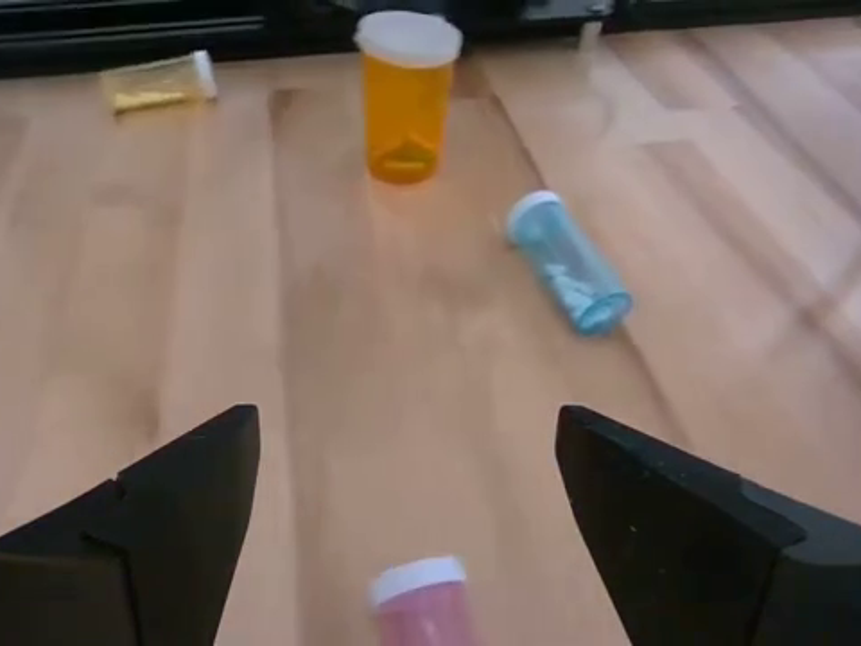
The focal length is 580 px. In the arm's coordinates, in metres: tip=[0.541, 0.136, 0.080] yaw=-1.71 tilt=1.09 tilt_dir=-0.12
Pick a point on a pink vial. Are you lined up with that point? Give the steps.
Pink vial: at (418, 591)
Where the gripper would land if it went straight down: (407, 550)
Gap right in the image ≈ 0.002 m
Gap up in the image ≈ -0.011 m
Image right, in the arm's axes = (cos(yaw), sin(yaw)) = (cos(-1.71), sin(-1.71)) = (-0.139, -0.990)
Image up, in the arm's axes = (-sin(yaw), cos(yaw)) = (0.990, -0.139)
Move = gap right · image right + gap up · image up = 0.002 · (-0.139, -0.990) + (-0.011) · (0.990, -0.139) = (-0.011, 0.000) m
Target = tip + move = (0.541, 0.136) + (-0.011, 0.000) = (0.530, 0.136) m
Distance to move = √((-0.011)² + 0.000²) = 0.011 m
Lined up (within 0.02 m)? 0.011 < 0.02, so yes
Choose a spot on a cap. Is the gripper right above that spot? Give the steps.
Cap: at (409, 38)
Where the gripper would land if it went straight down: (407, 550)
Gap right in the image ≈ 0.009 m
Gap up in the image ≈ 0.207 m
Image right, in the arm's axes = (cos(yaw), sin(yaw)) = (cos(-1.71), sin(-1.71)) = (-0.139, -0.990)
Image up, in the arm's axes = (-sin(yaw), cos(yaw)) = (0.990, -0.139)
Move = gap right · image right + gap up · image up = 0.009 · (-0.139, -0.990) + 0.207 · (0.990, -0.139) = (0.204, -0.038) m
Target = tip + move = (0.541, 0.136) + (0.204, -0.038) = (0.745, 0.098) m
Distance to move = √(0.204² + (-0.038)²) = 0.208 m
Lined up (within 0.02 m)? 0.208 ≥ 0.02, so no
